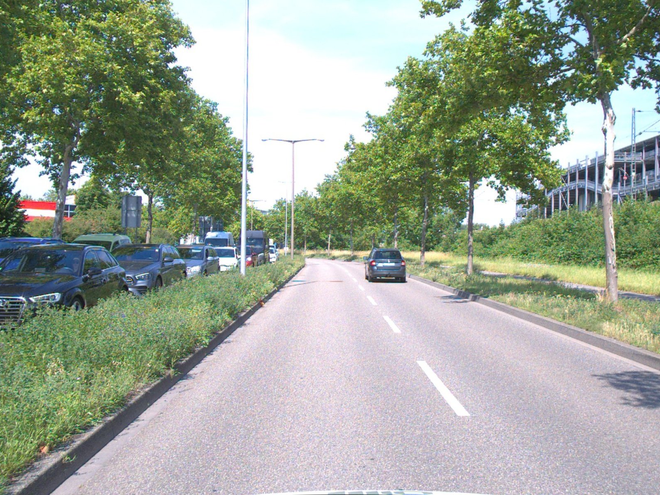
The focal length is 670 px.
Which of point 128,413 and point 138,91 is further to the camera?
point 138,91

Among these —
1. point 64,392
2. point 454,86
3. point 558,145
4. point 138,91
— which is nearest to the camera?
point 64,392

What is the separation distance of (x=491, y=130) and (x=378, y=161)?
17000mm

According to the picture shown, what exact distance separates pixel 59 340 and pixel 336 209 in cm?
7084

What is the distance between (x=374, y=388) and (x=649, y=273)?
2483 centimetres

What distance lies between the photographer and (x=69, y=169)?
97.8 feet

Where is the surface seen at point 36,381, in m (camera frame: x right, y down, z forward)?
(-2.28, 0.99, 5.24)

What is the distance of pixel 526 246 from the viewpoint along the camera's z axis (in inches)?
2331

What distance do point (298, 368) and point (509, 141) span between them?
19710 mm

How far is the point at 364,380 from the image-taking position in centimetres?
794

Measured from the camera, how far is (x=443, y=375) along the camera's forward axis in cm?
824

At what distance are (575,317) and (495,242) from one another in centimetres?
5937

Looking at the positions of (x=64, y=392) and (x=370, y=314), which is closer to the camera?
(x=64, y=392)

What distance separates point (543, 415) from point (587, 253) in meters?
37.6

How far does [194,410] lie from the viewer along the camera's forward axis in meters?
6.46

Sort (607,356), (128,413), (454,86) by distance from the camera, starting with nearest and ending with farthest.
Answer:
(128,413)
(607,356)
(454,86)

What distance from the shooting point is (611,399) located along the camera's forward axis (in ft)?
22.7

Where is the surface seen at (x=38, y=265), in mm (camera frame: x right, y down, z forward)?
(-5365, 322, 12411)

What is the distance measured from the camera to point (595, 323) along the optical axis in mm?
11553

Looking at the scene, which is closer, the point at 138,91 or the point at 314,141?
the point at 138,91

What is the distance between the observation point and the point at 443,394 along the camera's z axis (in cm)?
714

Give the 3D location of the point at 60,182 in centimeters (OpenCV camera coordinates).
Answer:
(-1317, -303, 3284)

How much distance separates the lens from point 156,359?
7.06 meters
